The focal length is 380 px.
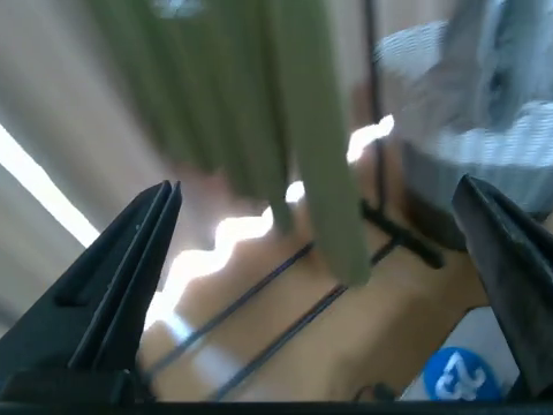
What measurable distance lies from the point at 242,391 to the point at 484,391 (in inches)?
17.76

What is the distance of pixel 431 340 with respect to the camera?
761 millimetres

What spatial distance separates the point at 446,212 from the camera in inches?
31.71

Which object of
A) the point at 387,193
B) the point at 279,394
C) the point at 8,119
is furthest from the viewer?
the point at 387,193

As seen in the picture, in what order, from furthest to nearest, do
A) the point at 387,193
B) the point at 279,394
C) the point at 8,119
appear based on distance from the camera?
the point at 387,193 → the point at 279,394 → the point at 8,119

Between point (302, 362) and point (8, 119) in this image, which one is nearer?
point (8, 119)

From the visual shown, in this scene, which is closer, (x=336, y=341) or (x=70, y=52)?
(x=70, y=52)

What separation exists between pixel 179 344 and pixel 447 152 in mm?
699

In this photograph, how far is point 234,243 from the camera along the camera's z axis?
1004 mm

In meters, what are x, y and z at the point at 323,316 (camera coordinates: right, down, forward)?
(0.107, 0.244, 0.828)

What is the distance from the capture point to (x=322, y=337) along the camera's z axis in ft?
2.619

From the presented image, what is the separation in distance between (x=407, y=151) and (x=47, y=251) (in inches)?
28.68

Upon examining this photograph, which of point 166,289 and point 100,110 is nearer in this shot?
point 100,110

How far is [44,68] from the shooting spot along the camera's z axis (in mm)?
547

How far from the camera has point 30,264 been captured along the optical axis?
683 mm

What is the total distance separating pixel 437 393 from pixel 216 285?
0.559m

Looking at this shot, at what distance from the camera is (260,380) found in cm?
76.0

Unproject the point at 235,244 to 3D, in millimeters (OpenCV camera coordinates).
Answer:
(-106, 100, 1003)

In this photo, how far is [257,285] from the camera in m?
0.905

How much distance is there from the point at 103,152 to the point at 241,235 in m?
0.446

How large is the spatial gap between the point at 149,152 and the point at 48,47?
0.230 metres

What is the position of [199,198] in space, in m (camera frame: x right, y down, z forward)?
(-0.172, -0.020, 0.855)

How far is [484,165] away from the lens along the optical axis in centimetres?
66.8
